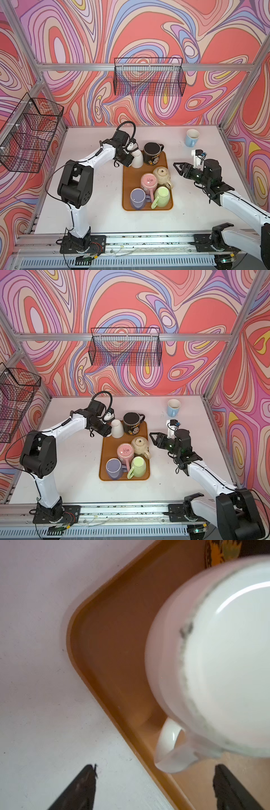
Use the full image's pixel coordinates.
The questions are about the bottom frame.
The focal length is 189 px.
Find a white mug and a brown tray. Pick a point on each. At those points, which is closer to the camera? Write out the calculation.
White mug: pixel (263, 656), depth ≈ 5.4 cm
Brown tray: pixel (110, 635), depth ≈ 15.5 cm
Comparison: 5.4 < 15.5
Answer: white mug
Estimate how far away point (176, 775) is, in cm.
16.2
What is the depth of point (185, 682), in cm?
5.5
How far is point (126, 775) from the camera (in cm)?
16.6
